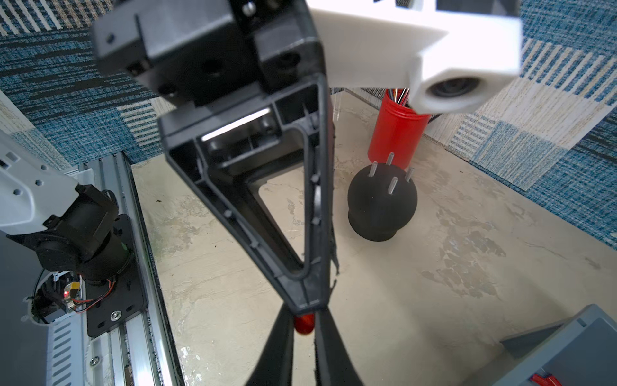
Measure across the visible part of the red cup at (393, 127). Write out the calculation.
Physical size ≈ 9.9 cm
Edge pixels: (376, 122), (421, 135)
Apparent size = √((421 − 376)² + (135 − 122)²) = 47 px
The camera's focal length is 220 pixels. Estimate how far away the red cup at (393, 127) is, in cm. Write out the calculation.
Distance from the camera = focal length × physical size ÷ apparent size = 220 × 9.9 ÷ 47 = 46.3 cm
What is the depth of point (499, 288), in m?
0.362
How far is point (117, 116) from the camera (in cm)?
51.1
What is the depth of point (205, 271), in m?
0.366
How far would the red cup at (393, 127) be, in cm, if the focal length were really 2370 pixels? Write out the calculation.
Distance from the camera = focal length × physical size ÷ apparent size = 2370 × 9.9 ÷ 47 = 499.2 cm
